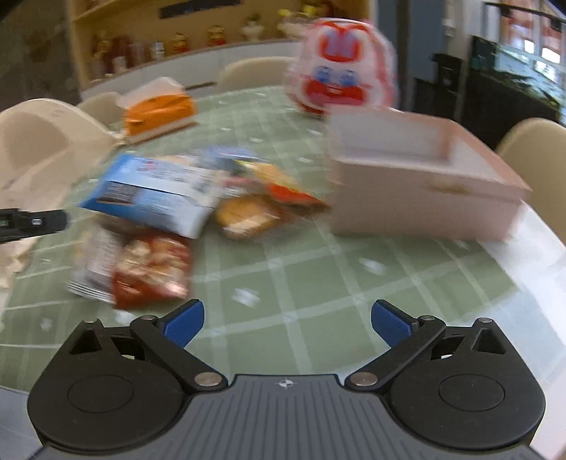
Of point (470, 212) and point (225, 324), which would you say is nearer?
point (225, 324)

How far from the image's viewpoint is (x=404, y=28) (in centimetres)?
202.0

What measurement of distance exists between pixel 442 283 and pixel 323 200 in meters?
0.143

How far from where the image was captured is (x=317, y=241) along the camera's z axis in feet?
0.729

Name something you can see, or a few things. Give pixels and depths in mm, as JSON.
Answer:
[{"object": "orange pastry pack", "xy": [248, 212], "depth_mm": 229}, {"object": "open pink box", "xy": [417, 177], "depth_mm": 178}]

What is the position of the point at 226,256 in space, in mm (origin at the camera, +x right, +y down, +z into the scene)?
(-50, 14, 215)

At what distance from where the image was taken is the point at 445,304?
0.166 metres

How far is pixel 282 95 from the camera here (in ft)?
1.956

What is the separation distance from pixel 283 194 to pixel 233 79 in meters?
0.826

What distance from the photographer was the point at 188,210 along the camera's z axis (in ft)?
0.720

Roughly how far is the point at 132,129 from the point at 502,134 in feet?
7.215

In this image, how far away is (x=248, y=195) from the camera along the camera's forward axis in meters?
0.245

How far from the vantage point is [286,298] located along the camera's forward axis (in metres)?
0.184

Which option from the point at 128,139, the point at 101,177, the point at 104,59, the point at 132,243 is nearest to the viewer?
the point at 132,243

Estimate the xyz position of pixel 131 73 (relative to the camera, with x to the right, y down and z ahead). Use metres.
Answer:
(-0.816, -0.879, 1.015)

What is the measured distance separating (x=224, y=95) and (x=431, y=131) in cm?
50.6

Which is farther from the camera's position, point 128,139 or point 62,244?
point 128,139

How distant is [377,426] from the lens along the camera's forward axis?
1.48 inches
